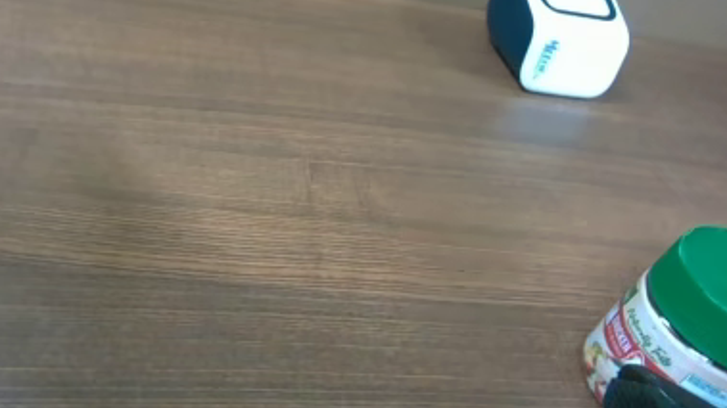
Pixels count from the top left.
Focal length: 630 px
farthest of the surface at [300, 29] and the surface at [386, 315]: surface at [300, 29]
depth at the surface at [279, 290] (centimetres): 31.1
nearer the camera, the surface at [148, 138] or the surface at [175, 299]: surface at [175, 299]
